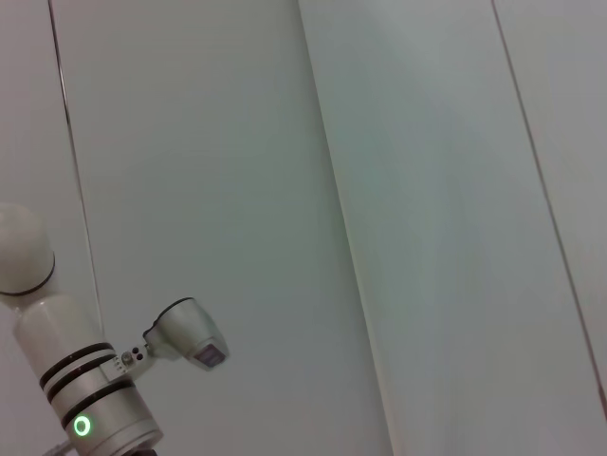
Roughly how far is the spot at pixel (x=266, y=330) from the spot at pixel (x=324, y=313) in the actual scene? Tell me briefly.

90 mm or so.

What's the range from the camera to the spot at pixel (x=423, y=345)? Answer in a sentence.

Its depth is about 742 mm.

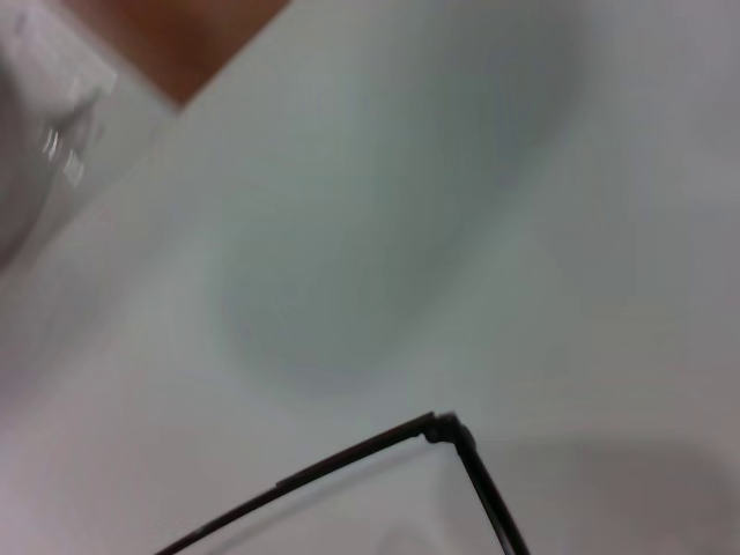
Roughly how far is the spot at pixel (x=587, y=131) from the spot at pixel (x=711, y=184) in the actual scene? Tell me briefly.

46 mm or so.

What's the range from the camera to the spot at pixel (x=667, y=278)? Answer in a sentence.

Its depth is about 233 mm.

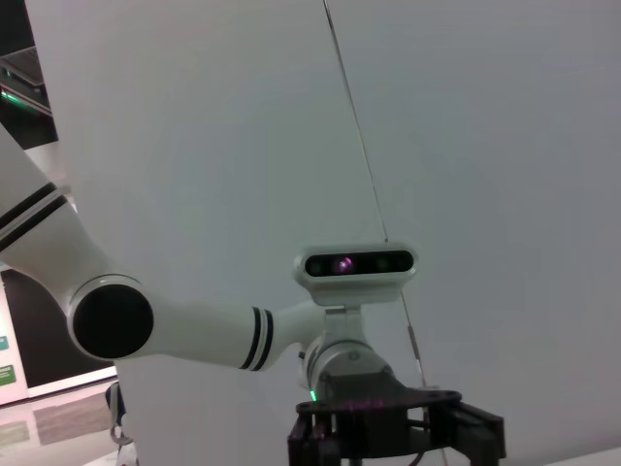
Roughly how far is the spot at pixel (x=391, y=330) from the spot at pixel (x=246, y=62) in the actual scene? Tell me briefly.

379 mm or so.

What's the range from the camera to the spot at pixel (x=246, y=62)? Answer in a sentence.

Its depth is about 734 mm.

